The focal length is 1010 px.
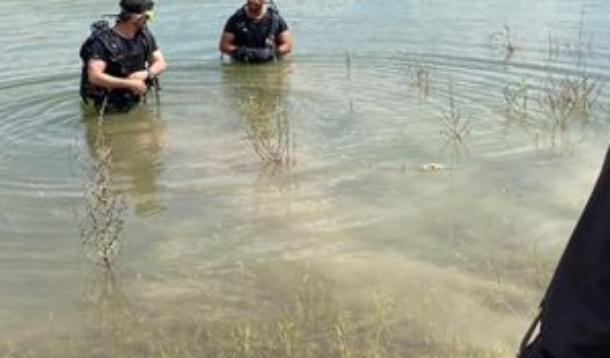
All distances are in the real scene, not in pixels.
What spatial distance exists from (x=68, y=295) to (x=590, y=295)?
5123mm

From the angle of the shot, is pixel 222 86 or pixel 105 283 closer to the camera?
pixel 105 283

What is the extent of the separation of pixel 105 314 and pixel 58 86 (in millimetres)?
6731

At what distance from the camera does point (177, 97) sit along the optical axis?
11905 mm

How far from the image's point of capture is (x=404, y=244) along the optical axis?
23.3ft

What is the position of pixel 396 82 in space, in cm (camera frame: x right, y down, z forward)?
(109, -115, 1206)

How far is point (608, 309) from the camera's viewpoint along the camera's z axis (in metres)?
1.85

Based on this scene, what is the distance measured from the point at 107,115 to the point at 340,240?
4648mm

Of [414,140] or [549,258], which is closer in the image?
[549,258]

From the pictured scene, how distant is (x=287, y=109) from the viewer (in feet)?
36.6

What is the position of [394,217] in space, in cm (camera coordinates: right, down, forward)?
(67, 29, 764)

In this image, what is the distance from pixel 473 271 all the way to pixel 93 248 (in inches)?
104

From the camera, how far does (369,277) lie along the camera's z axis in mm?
6551

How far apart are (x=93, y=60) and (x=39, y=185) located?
7.45 ft

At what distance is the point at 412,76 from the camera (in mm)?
12262

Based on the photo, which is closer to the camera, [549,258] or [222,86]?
[549,258]

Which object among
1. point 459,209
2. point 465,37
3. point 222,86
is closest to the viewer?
point 459,209

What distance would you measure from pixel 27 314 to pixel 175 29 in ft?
33.4

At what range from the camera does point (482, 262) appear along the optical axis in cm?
672

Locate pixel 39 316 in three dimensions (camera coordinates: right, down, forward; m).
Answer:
(-1.56, 0.81, 6.30)

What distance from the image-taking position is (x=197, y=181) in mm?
8843

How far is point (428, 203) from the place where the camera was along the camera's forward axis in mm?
7930

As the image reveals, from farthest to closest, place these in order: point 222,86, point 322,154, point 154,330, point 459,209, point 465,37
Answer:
point 465,37, point 222,86, point 322,154, point 459,209, point 154,330
